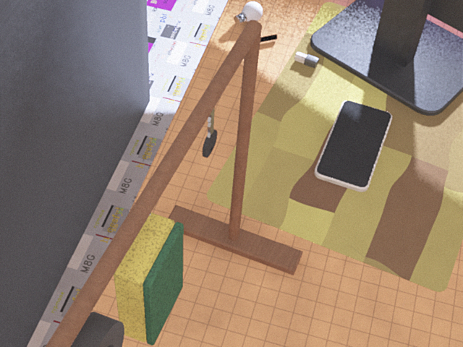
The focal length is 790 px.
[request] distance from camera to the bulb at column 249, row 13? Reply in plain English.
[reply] The bulb at column 249, row 13 appears at a camera distance of 114.9 cm.
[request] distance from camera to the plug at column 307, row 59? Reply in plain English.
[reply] The plug at column 307, row 59 appears at a camera distance of 110.8 cm.
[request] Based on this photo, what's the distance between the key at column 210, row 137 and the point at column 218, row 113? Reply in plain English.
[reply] The point at column 218, row 113 lies at a distance from the key at column 210, row 137 of about 40.9 cm.
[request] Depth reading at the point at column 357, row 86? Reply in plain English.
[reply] The distance from the camera to the point at column 357, row 86 is 109.6 cm.
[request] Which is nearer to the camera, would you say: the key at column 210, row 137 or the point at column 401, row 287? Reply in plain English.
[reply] For the key at column 210, row 137 versus the point at column 401, row 287, closer to the camera is the key at column 210, row 137.
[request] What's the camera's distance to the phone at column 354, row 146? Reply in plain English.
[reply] The z-distance from the camera to the phone at column 354, row 146 is 101.4 cm.
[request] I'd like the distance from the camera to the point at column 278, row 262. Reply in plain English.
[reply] Measured from the camera, the point at column 278, row 262 is 89.1 cm away.
